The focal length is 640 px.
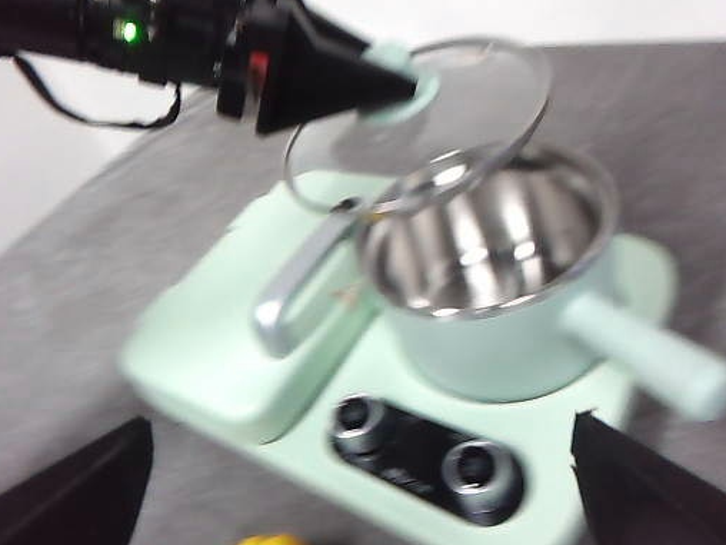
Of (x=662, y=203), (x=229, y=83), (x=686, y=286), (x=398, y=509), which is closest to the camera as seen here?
(x=229, y=83)

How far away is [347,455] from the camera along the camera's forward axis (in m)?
0.40

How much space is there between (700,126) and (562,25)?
0.25m

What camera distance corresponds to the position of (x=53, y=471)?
9.8 cm

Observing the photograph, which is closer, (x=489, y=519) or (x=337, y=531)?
(x=489, y=519)

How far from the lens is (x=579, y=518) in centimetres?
33.4

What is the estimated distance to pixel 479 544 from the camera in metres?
0.34

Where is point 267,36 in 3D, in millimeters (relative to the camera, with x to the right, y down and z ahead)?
(-45, -113, 310)

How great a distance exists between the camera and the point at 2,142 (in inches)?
54.89

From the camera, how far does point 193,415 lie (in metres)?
0.47

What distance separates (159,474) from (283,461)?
0.503 feet

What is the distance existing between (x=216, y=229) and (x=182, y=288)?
0.713 ft

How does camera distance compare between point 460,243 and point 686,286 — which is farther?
point 686,286

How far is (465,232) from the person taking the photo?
1.390 ft

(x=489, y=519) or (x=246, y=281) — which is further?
(x=246, y=281)

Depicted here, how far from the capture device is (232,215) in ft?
2.46

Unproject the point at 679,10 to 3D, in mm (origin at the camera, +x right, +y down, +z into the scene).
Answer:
(334, -276, 688)

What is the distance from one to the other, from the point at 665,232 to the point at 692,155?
0.324ft

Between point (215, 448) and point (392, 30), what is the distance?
0.64 metres

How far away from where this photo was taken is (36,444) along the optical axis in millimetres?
587

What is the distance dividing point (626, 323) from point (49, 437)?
51.1 centimetres

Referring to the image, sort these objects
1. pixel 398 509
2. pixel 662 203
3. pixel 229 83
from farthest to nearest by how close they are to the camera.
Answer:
pixel 662 203 > pixel 398 509 > pixel 229 83

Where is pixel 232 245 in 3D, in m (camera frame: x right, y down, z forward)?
(-0.112, -0.023, 0.554)
